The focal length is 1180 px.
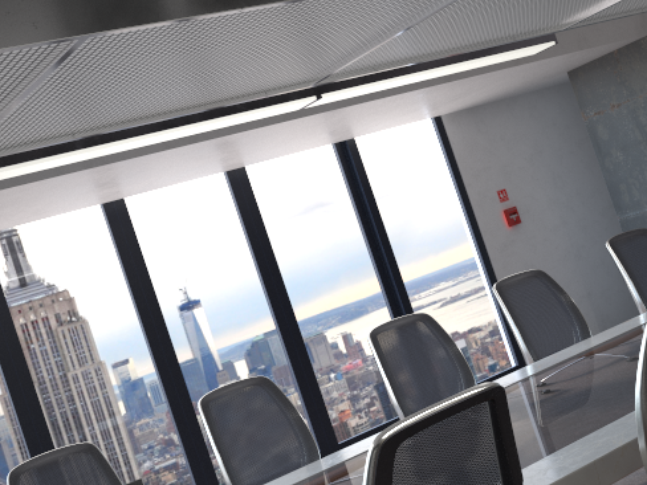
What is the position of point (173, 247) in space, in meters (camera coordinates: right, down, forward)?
(-1.19, 0.04, 9.32)

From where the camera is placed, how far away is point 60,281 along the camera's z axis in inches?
345

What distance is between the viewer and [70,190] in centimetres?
756

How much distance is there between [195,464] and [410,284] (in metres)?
2.61

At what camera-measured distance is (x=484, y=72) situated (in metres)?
8.83

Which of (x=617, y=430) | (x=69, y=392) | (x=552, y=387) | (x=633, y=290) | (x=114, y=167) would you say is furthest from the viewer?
(x=69, y=392)

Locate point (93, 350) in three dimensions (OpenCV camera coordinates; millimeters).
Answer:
(-1724, 810, 8796)

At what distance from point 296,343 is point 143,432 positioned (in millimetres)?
1541

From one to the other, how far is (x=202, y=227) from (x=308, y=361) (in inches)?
56.0

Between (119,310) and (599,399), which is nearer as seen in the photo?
(599,399)

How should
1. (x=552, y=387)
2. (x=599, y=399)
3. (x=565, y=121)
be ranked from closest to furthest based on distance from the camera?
(x=599, y=399) → (x=552, y=387) → (x=565, y=121)

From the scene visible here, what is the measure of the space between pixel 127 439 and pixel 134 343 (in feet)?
2.37

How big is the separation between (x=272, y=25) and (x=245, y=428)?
217cm

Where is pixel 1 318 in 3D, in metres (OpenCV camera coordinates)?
(-2.32, 0.55, 8.45)

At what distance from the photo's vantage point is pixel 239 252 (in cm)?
964

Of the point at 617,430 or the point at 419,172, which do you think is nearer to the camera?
the point at 617,430

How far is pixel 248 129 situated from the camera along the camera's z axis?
760cm

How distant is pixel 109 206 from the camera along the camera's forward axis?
9.09m

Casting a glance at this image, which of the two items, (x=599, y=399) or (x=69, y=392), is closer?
(x=599, y=399)

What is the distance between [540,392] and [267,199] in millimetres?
5253

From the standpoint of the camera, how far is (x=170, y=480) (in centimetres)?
891

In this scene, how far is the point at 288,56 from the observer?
14.3ft

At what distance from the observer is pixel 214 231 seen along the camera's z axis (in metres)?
9.55
